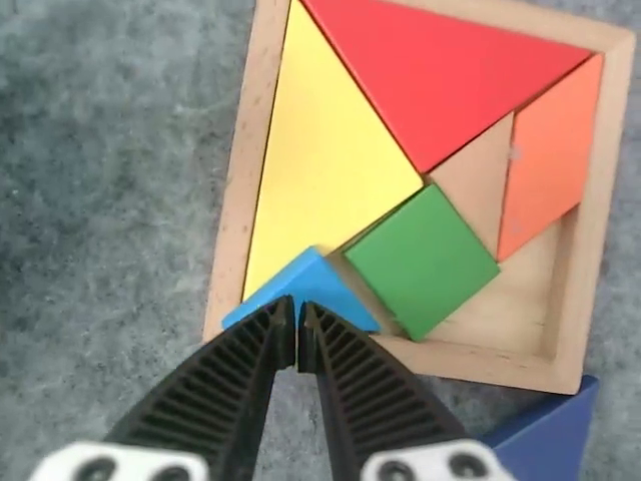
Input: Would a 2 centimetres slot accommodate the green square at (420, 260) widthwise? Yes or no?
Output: No.
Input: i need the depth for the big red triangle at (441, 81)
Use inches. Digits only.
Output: 5.7
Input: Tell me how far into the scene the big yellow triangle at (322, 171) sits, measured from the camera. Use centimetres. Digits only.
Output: 14.2
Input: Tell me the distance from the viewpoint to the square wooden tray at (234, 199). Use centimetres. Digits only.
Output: 13.9
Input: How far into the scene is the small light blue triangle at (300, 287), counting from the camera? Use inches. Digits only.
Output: 5.3
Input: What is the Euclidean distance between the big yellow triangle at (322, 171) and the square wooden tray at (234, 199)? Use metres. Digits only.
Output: 0.028
